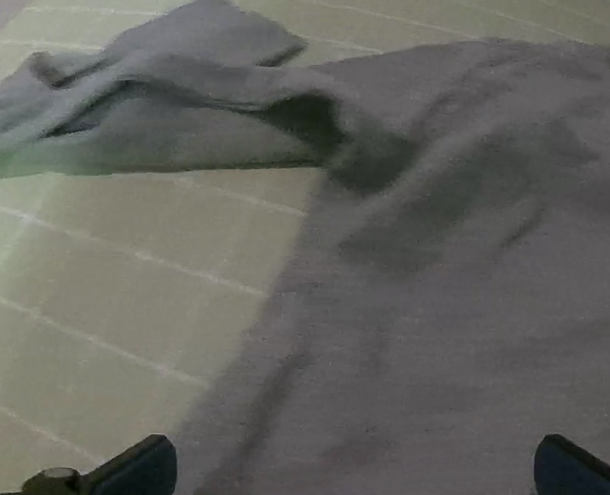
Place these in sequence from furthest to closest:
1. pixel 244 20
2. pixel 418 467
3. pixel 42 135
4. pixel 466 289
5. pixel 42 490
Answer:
pixel 244 20 → pixel 42 135 → pixel 466 289 → pixel 418 467 → pixel 42 490

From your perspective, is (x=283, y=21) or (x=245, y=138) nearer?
(x=245, y=138)

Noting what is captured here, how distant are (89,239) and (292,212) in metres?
0.104

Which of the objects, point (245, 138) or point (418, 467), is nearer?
point (418, 467)

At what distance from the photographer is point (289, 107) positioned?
28.4 centimetres

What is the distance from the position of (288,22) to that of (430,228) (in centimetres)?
19.9

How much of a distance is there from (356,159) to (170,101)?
0.340 feet

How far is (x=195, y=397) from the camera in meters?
0.216

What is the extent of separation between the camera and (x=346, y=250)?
10.04 inches

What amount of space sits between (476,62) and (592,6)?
173 millimetres

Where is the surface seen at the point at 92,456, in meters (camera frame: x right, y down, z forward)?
(-0.090, 0.083, 0.203)

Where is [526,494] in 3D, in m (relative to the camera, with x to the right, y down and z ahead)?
(0.085, 0.095, 0.184)

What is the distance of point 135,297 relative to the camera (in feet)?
0.801

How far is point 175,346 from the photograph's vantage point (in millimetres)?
230

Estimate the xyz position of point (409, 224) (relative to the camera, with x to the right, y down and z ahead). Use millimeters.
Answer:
(50, -11, 260)

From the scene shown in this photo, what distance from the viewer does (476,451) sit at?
196 mm

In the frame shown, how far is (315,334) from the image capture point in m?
0.231

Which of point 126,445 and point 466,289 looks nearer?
point 126,445

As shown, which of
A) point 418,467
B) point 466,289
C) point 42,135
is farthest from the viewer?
point 42,135

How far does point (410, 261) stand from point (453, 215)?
0.036 metres

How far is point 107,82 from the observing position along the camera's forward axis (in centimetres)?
27.4

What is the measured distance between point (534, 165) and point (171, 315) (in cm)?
20.4

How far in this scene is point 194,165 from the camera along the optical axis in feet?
0.945
